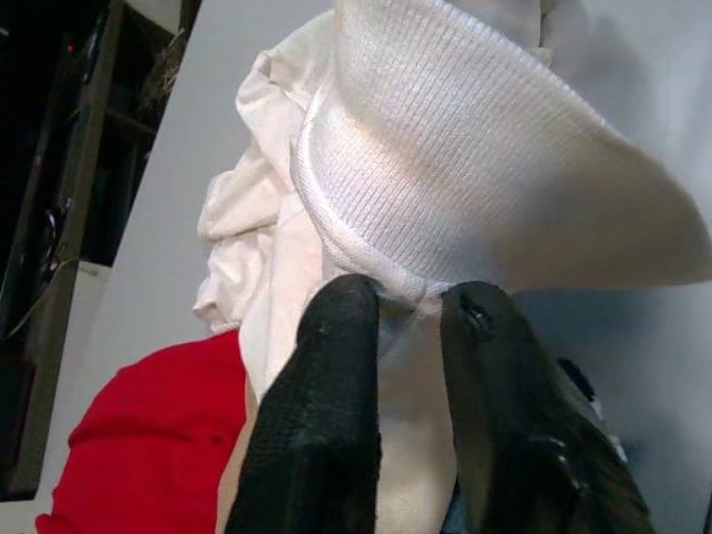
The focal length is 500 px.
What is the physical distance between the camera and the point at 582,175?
0.273ft

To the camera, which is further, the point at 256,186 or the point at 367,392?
the point at 256,186

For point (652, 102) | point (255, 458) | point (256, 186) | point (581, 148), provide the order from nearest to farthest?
point (255, 458), point (581, 148), point (652, 102), point (256, 186)

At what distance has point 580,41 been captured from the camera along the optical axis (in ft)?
0.883

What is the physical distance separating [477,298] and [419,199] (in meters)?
0.022

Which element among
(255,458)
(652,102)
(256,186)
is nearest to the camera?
(255,458)

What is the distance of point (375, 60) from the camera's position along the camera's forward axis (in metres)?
0.084

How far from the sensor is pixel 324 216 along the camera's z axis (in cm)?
9.9

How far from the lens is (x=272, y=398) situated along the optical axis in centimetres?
6.4

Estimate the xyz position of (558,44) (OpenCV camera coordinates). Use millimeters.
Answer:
(115, -127, 278)

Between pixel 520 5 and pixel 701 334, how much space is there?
0.625 ft

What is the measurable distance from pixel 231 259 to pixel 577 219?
1.283ft

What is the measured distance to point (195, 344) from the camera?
46.3cm

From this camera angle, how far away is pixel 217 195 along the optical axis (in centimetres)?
46.6

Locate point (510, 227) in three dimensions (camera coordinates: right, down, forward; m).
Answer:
(0.029, -0.007, 0.092)

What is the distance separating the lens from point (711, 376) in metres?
0.195

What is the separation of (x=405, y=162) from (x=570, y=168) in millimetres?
28

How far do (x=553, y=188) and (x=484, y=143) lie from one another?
0.049ft

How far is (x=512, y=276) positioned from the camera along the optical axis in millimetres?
103

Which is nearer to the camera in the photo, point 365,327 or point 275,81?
point 365,327

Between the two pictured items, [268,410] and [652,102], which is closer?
[268,410]

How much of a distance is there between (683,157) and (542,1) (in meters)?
0.126

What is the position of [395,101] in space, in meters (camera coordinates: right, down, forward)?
(0.007, -0.028, 0.084)
